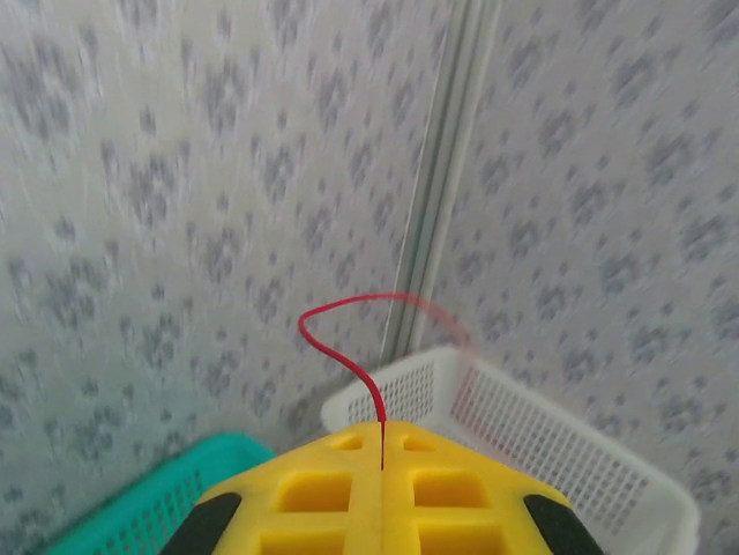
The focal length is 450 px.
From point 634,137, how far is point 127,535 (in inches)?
23.69

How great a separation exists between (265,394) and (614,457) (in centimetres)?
41.1

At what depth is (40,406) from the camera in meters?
0.32

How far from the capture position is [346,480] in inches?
2.77

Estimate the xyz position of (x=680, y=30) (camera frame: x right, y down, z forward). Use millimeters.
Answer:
(285, -231, 418)

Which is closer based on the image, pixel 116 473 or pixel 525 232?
pixel 116 473

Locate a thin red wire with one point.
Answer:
(335, 353)

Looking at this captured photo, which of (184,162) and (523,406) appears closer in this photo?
(184,162)

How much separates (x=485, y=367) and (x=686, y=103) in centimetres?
38.4

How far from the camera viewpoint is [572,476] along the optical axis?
55.3 centimetres

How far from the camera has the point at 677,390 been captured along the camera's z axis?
19.73 inches

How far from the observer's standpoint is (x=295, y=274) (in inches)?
18.78

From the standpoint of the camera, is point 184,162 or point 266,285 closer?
point 184,162

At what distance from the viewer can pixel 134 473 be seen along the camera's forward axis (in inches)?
16.05

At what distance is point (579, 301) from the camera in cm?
54.4

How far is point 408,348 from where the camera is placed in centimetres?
71.6

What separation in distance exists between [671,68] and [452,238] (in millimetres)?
305

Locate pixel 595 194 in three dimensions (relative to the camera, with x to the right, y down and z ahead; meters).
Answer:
(0.245, -0.093, 0.502)
